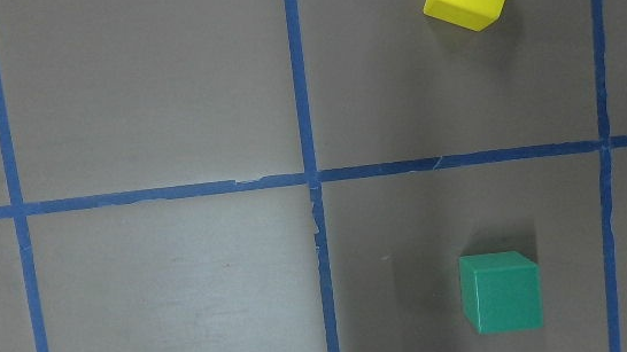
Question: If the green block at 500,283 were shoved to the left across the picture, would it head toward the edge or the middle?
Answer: the middle

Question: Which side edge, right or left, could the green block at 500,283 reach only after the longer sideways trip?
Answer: left

